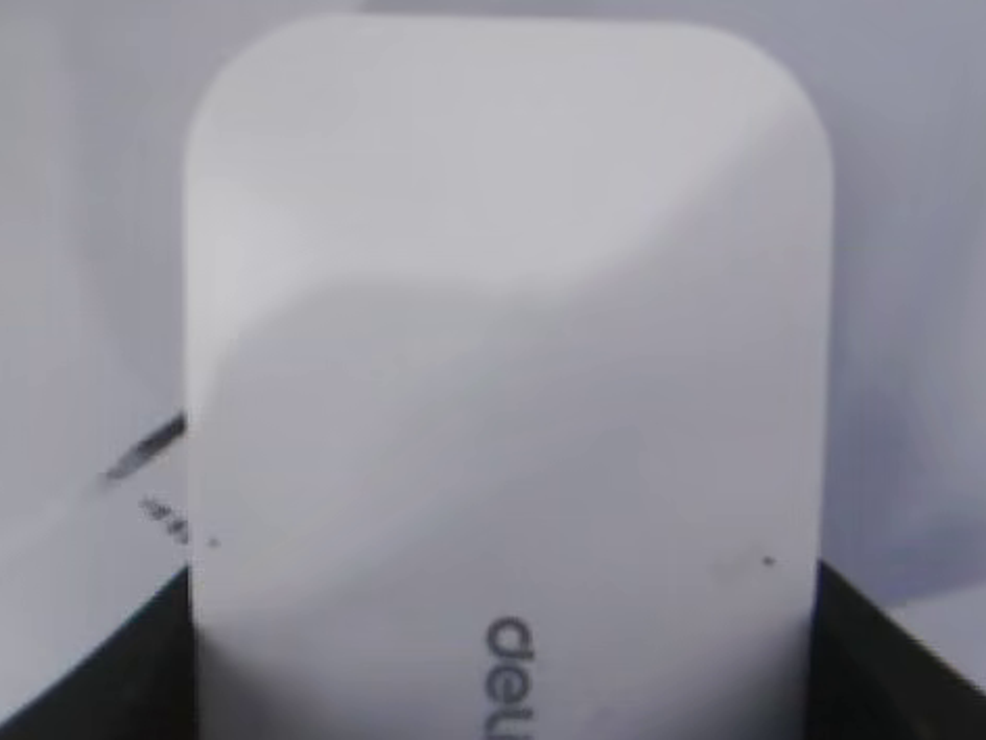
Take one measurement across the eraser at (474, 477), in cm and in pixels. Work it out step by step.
Real size ≈ 6.2 cm
Opposite edges: (189, 477), (822, 477)
Size in pixels = 822 - 189 = 633 px
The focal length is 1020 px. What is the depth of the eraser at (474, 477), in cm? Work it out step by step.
Distance = focal length * real size / size in pixels = 1020 * 6.2 / 633 = 10.0 cm
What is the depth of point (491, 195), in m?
0.10
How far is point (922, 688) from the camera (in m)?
0.09
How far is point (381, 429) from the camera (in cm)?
10.0
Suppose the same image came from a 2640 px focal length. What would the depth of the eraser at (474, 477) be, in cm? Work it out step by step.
Distance = focal length * real size / size in pixels = 2640 * 6.2 / 633 = 25.9 cm
